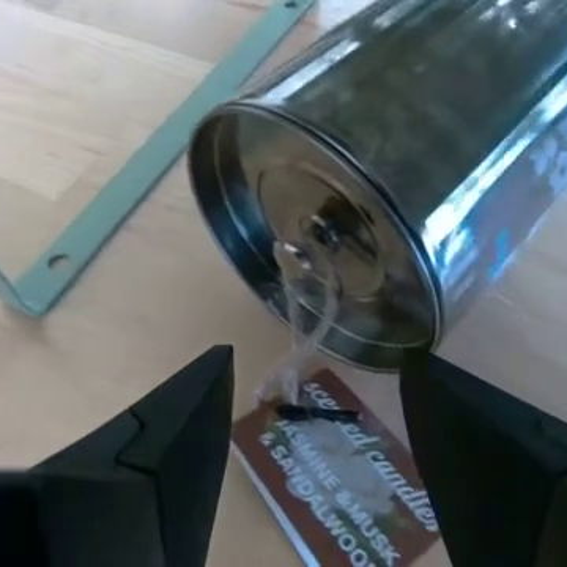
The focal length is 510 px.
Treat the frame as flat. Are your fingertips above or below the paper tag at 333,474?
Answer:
above
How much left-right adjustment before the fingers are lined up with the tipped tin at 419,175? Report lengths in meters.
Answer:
right by 0.017
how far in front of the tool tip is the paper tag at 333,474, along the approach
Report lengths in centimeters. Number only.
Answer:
0.8
